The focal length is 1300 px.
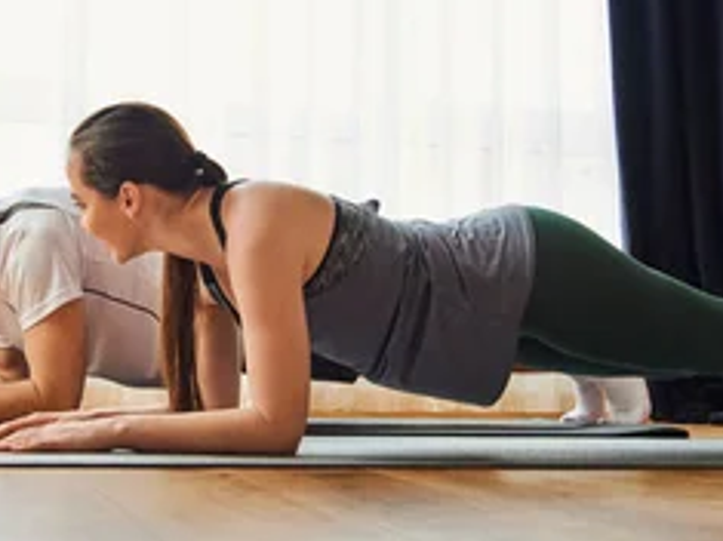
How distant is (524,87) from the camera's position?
169 inches

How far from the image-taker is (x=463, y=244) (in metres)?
1.97

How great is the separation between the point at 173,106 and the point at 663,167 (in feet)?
5.20

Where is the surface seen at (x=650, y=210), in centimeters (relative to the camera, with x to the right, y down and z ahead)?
(91, -19, 426)

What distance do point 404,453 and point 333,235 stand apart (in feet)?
1.22

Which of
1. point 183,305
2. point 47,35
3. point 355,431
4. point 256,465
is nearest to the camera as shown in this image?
point 256,465

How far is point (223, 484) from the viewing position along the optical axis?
1482 mm

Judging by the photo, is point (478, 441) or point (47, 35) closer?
point (478, 441)

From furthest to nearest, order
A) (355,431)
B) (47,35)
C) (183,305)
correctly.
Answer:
(47,35)
(355,431)
(183,305)

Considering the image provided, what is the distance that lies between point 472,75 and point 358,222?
239 cm

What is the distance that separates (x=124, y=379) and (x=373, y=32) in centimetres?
180

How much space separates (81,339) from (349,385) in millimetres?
1727

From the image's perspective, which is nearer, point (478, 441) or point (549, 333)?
point (549, 333)

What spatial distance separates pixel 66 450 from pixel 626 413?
1.87 metres

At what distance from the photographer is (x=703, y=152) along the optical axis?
14.3 ft

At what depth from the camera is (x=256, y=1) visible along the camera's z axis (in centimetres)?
391

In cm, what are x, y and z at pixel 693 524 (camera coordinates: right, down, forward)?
(30, 23, 123)

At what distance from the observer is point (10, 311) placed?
2.50 meters

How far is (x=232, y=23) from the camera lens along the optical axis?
3929 millimetres

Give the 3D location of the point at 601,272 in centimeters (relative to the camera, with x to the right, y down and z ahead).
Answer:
(35, 0, 196)

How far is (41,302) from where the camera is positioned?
2.22 m

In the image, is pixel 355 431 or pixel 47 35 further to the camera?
pixel 47 35

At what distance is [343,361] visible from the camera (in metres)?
2.03
